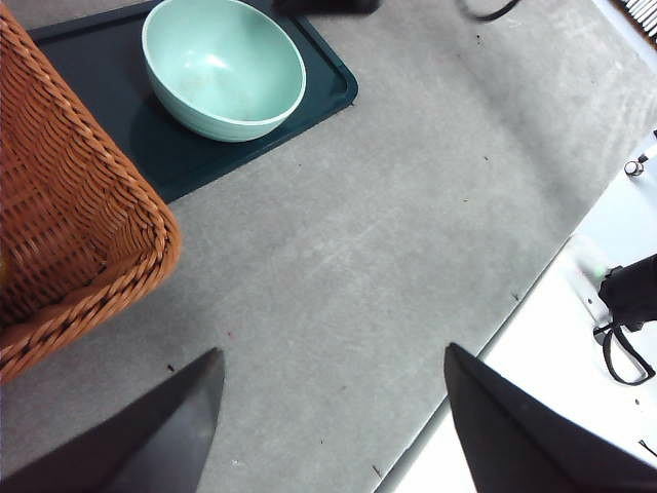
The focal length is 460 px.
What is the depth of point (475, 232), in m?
0.466
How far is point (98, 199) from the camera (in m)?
0.285
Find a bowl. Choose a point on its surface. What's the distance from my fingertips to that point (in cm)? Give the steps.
Where the fingertips would meet: at (340, 359), depth: about 12.3 cm
Bowl: at (224, 67), depth: about 40.4 cm
Forward = object depth - fingertip depth = 40.4 - 12.3 = 28.1 cm
Right of the fingertips: about -9.8 cm
Down from the fingertips: about -18.5 cm
Distance = sqrt(forward^2 + right^2 + down^2) = sqrt(28.1^2 + (-9.8)^2 + (-18.5)^2) = 35.0 cm
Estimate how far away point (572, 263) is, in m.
0.508
